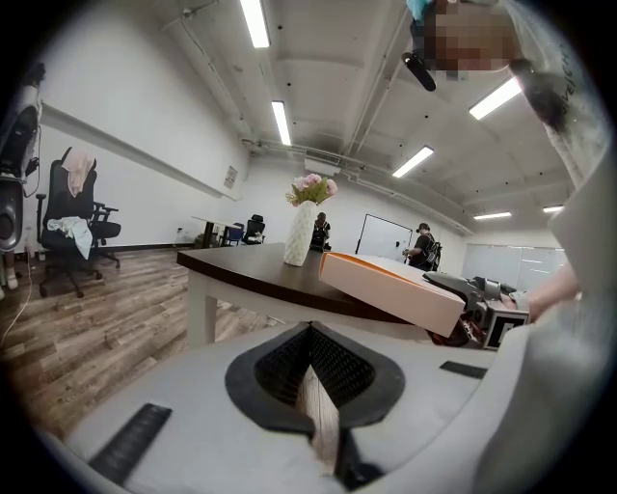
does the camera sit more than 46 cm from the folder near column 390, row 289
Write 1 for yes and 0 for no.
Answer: 0
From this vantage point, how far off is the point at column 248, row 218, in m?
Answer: About 4.213 m
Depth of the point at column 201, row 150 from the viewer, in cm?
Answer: About 224.6 cm
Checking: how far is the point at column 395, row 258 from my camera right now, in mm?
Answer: About 3068 mm
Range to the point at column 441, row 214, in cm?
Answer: About 367.5 cm
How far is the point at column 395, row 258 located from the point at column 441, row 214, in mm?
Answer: About 2617 mm
